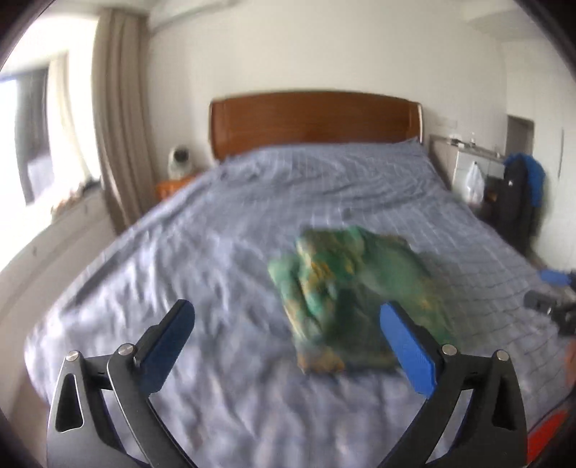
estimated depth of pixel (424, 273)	357 millimeters
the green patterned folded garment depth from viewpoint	291 millimeters
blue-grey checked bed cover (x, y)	(216, 230)
